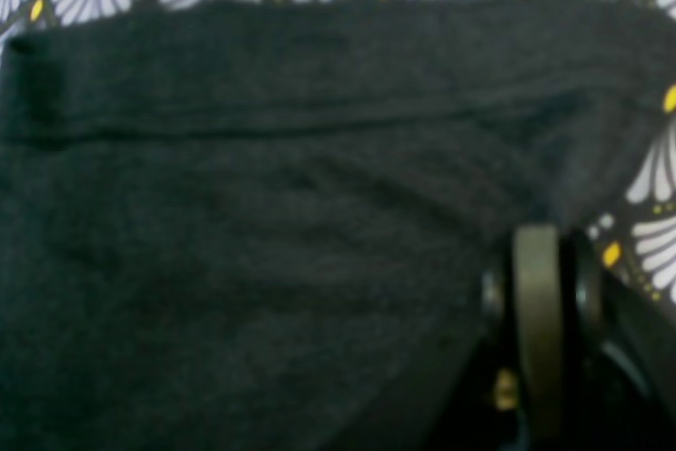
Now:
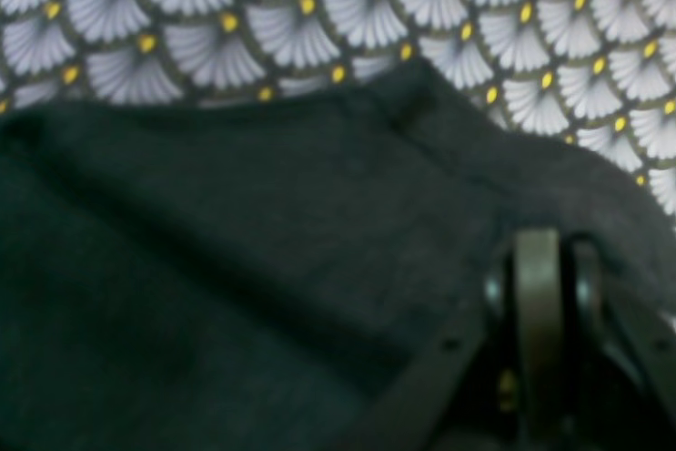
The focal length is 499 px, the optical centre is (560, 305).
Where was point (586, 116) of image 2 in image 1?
hidden
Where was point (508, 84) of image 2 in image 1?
hidden
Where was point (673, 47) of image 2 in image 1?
out of view
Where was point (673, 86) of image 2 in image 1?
out of view
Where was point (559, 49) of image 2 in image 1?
hidden
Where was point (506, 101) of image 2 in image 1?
hidden
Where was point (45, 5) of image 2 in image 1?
out of view
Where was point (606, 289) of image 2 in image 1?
on the gripper
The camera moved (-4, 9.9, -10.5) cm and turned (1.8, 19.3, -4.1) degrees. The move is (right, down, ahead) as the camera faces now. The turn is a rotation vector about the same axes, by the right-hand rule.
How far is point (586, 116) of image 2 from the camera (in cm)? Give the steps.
Match in image 1: hidden, so can't triangulate
Depth ≈ 21.8 cm
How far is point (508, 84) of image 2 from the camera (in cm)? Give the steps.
Match in image 1: hidden, so can't triangulate
Depth ≈ 20.6 cm
